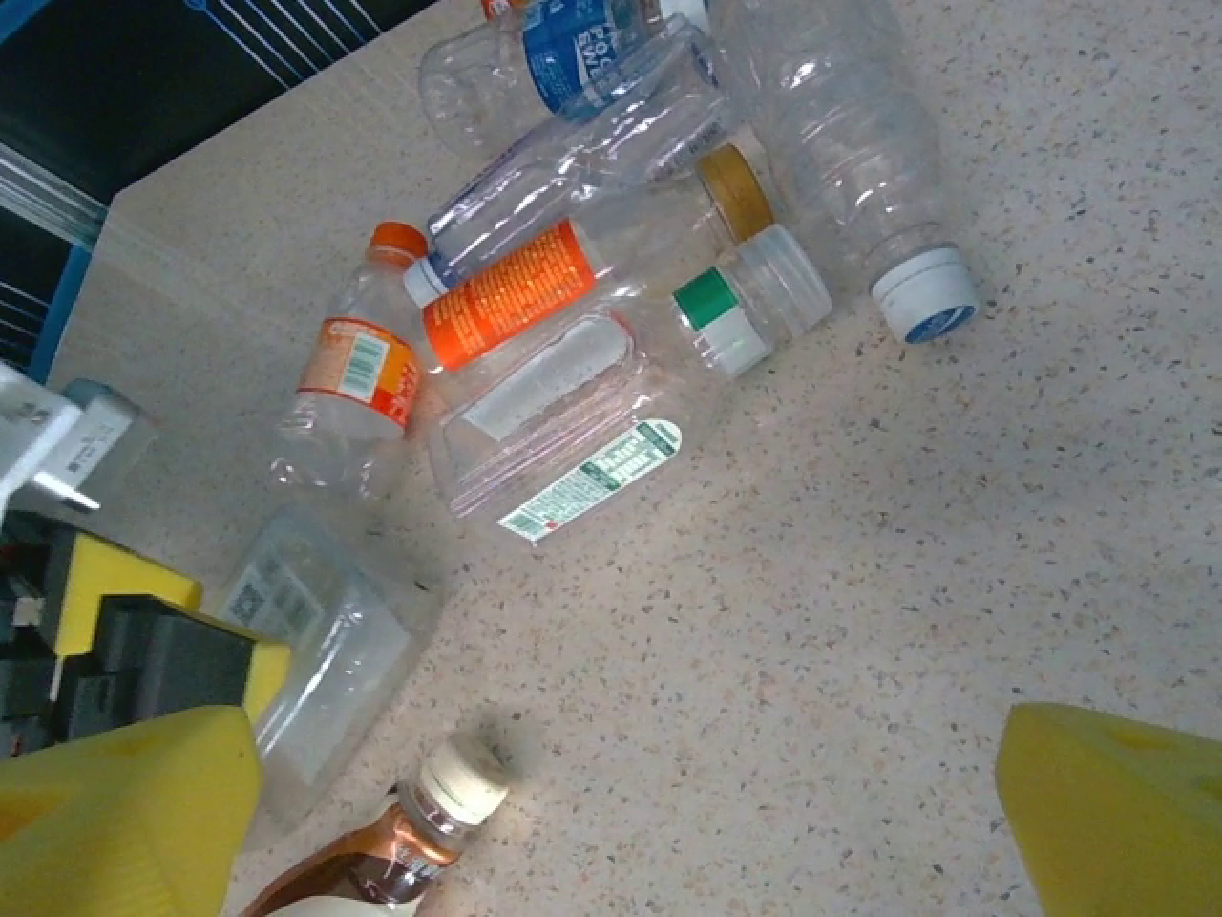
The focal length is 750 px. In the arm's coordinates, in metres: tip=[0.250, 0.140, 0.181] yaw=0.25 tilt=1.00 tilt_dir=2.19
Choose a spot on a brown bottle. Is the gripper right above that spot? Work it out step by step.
Brown bottle: at (388, 860)
Spot straight below the gripper: (896, 788)
Error right in the picture ≈ -0.172 m
Error up in the picture ≈ -0.021 m
Picture right, in the arm's axes = (cos(yaw), sin(yaw)) = (cos(0.25), sin(0.25)) = (0.969, 0.247)
Picture up, in the arm's axes = (-sin(yaw), cos(yaw)) = (-0.247, 0.969)
Move = error right × picture right + error up × picture up = -0.172 × (0.969, 0.247) + (-0.021) × (-0.247, 0.969) = (-0.161, -0.063) m
New position = tip + move = (0.250, 0.140) + (-0.161, -0.063) = (0.089, 0.077) m
Length of the move = √((-0.161)² + (-0.063)²) = 0.173 m
Lined up (within 0.02 m)? 0.173 ≥ 0.02, so no
